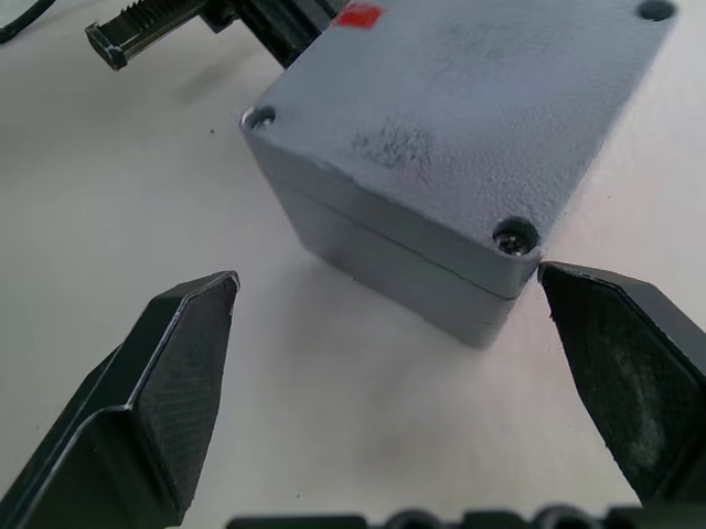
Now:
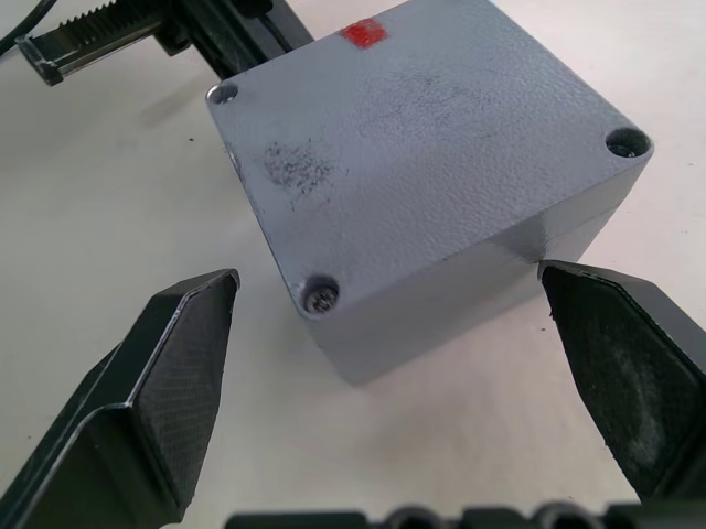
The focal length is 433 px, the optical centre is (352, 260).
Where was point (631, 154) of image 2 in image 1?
moved
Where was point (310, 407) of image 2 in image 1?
[322, 403]
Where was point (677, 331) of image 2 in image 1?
on the gripper
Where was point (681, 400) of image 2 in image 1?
on the gripper
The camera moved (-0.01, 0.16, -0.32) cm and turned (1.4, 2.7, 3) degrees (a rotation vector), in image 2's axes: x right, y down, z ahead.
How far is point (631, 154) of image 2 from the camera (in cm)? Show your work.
Same point in image 1: it moved, so can't triangulate
Estimated depth ≈ 8.5 cm
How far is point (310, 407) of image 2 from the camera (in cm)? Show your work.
Same point in image 1: (322, 403)
Lens distortion: small
With the camera's turn undone = (322, 403) rotated by (-1.4, -2.7, -3) degrees = (309, 417)
Parallax in y = 417 − 407 = 10 px
Pixels from centre = 417 − 260 = 157 px
Depth = (focal length × move down − pixels from centre × move ahead) ÷ parallax = (433 × 0.16 − 157 × (-0.32)) ÷ 10 = (69.28 − (-50.24)) ÷ 10 = 119.52 ÷ 10 = 12.0 cm
